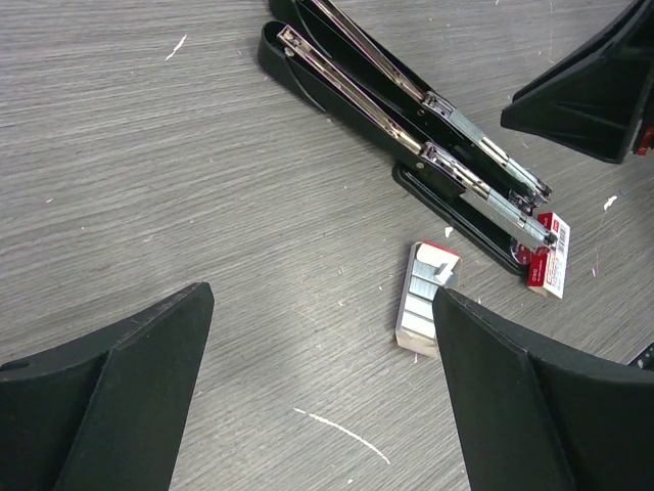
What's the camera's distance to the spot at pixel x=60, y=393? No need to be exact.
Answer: 6 cm
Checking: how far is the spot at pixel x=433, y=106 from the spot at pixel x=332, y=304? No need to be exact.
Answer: 17 cm
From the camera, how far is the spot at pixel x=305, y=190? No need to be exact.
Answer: 28 cm
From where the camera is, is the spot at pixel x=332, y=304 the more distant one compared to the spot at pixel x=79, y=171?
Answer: yep
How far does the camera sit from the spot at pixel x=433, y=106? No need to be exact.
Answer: 31 cm
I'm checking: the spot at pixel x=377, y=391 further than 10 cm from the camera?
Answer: yep
